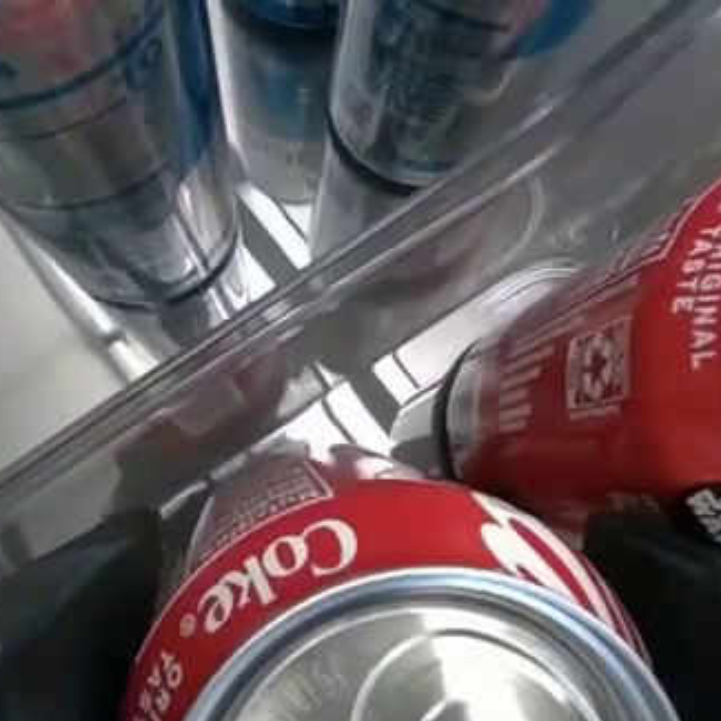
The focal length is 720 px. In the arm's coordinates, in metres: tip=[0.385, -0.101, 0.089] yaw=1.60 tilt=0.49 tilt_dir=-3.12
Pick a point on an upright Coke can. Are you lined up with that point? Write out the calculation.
Upright Coke can: pixel (404, 664)
Where the gripper would land: (372, 527)
Error right in the image ≈ -0.001 m
Error up in the image ≈ -0.010 m
Image right, in the arm's axes = (cos(yaw), sin(yaw)) = (cos(1.60), sin(1.60)) = (-0.029, 1.000)
Image up, in the arm's axes = (-sin(yaw), cos(yaw)) = (-1.000, -0.029)
Move = error right × image right + error up × image up = -0.001 × (-0.029, 1.000) + (-0.010) × (-1.000, -0.029) = (0.010, -0.001) m
Goal = tip + move = (0.385, -0.101) + (0.010, -0.001) = (0.395, -0.102) m
Length of the move = √(0.010² + (-0.001)²) = 0.010 m
Lined up (within 0.02 m)? 0.010 < 0.02, so yes
